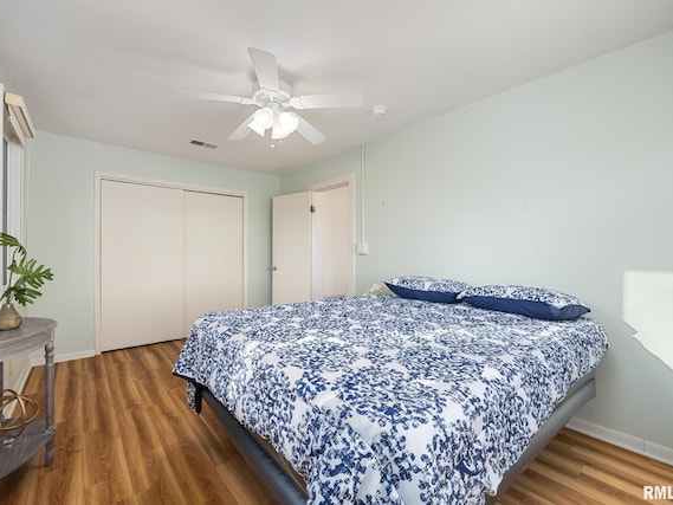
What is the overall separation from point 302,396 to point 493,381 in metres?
0.64

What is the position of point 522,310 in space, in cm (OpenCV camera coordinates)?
(112, 35, 198)

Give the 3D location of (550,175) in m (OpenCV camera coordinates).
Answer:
(1.42, -0.51, 2.19)

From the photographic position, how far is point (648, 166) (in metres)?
1.86

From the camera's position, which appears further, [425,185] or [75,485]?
[425,185]

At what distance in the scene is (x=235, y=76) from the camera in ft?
6.71

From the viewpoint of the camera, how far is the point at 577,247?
2080mm

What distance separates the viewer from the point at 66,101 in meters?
2.35

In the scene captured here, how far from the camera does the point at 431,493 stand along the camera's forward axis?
2.48ft

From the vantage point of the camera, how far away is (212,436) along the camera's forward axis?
74.7 inches

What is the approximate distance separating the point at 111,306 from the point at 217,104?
2.52 m

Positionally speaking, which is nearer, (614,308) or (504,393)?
(504,393)

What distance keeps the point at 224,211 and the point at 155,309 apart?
1.51 metres

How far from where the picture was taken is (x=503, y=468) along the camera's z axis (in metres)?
1.05

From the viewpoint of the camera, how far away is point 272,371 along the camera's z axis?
3.84ft

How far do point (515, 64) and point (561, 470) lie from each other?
233 cm

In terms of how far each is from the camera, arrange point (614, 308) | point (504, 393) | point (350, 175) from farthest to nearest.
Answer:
point (350, 175), point (614, 308), point (504, 393)

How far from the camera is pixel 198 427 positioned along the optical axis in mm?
1991

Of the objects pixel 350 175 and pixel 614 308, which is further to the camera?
pixel 350 175

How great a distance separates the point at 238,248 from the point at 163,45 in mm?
2940

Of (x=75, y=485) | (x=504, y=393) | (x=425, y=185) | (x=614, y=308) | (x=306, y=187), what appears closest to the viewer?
(x=504, y=393)

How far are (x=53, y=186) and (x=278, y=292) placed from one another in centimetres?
274

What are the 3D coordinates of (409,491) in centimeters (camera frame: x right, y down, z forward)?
(17, 56, 76)
